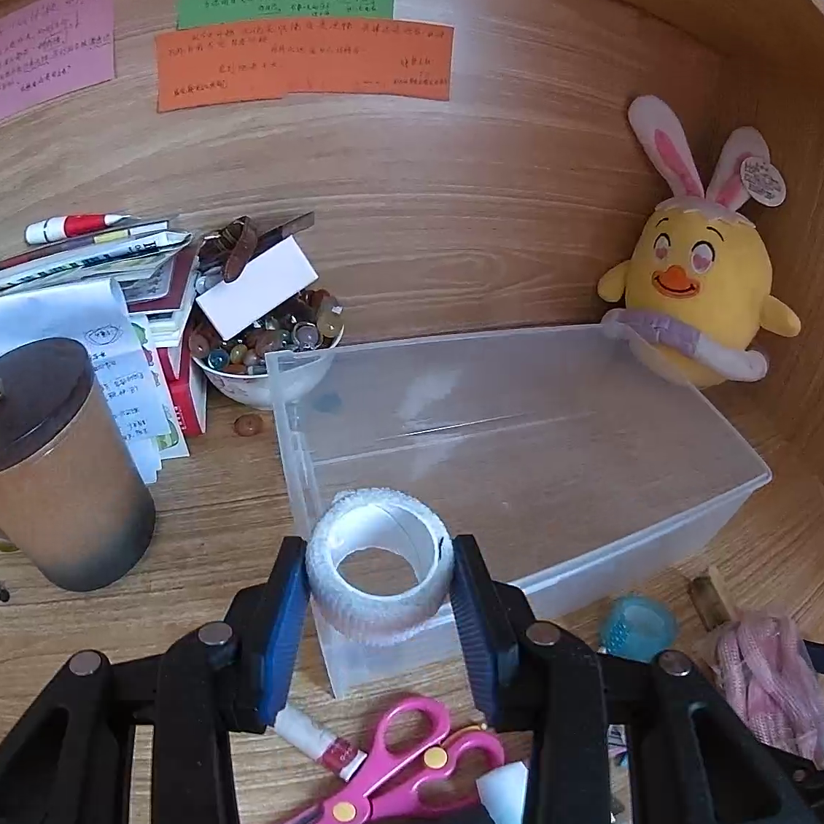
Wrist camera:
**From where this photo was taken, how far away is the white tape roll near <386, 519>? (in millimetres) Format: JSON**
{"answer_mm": 124}

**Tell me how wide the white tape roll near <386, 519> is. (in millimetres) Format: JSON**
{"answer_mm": 39}

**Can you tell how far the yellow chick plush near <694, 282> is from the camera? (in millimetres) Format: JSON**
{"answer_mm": 291}

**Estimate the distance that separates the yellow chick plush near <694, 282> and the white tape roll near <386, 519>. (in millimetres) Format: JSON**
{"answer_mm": 345}

